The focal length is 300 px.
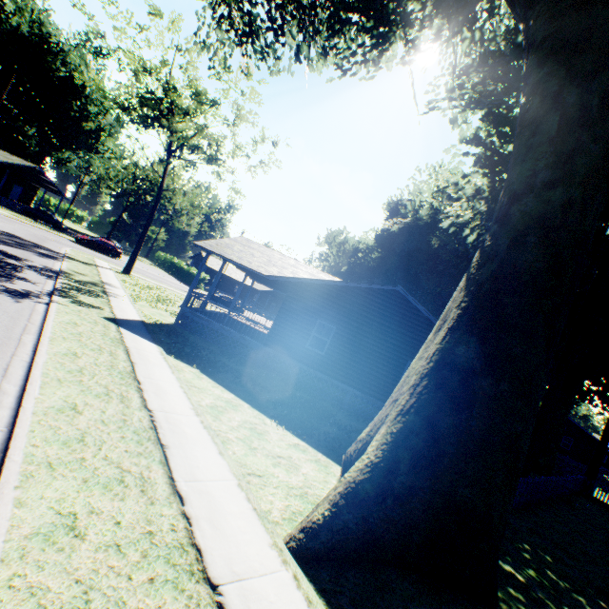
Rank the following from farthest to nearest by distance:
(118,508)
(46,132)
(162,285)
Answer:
(46,132) → (162,285) → (118,508)

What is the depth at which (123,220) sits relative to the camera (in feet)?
222

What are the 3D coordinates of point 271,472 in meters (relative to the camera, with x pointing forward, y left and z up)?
(6.59, 0.71, -3.63)

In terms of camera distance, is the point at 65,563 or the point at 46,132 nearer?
the point at 65,563

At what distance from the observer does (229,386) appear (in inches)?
424

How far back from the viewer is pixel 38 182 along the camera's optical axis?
1673 inches

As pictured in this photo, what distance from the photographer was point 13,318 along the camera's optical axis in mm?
8312

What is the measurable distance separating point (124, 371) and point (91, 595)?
5757 millimetres

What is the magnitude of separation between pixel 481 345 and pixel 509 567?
19.1ft

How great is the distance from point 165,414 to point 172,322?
11.2 metres

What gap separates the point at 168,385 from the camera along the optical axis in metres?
8.30

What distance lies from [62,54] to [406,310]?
7441cm

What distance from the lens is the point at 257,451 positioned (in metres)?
7.20

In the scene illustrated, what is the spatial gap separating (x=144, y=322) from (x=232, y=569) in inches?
474

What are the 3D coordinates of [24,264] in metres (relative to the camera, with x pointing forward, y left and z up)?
(14.70, 13.53, 1.95)

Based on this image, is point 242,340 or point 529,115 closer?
point 529,115

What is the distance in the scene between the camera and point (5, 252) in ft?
49.9

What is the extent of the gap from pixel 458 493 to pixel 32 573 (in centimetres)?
602

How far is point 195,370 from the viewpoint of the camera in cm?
1080

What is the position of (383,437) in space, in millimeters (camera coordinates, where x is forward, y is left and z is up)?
(5852, -1509, -2551)

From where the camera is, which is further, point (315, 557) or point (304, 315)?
point (304, 315)

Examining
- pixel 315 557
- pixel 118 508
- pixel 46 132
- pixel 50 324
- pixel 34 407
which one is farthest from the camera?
pixel 46 132

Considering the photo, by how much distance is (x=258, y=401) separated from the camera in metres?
10.7
